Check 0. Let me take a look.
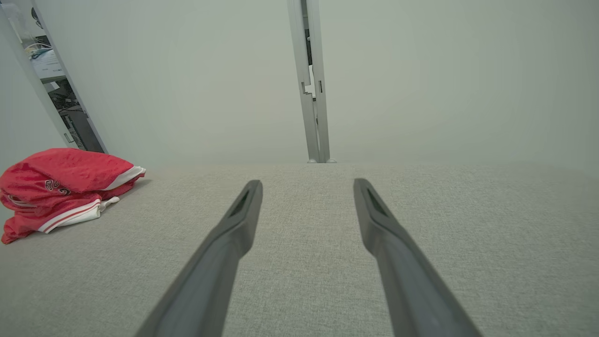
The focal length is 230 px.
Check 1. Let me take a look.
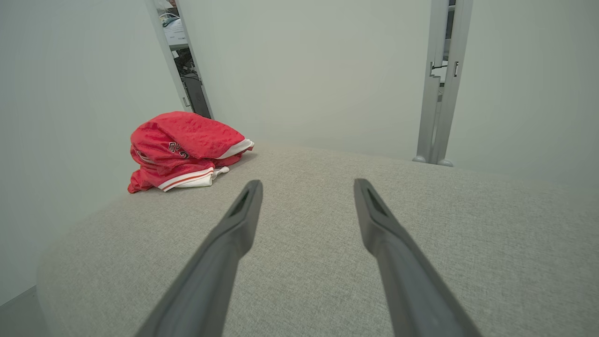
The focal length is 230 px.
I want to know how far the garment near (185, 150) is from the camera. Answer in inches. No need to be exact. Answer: 17 inches.
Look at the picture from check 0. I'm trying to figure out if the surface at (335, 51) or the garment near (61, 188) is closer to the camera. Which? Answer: The garment near (61, 188).
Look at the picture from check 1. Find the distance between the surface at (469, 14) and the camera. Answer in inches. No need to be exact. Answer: 19 inches.
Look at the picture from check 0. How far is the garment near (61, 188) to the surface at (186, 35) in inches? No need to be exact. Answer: 22 inches.
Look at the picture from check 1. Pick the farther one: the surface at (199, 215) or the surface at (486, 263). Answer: The surface at (199, 215).
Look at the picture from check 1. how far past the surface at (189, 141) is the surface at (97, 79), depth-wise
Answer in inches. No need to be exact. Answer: 10 inches.
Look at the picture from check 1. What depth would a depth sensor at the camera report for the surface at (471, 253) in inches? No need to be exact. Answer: 9 inches.
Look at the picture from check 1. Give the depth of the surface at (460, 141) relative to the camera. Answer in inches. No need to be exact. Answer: 24 inches.
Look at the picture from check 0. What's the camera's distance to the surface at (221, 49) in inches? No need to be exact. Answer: 28 inches.
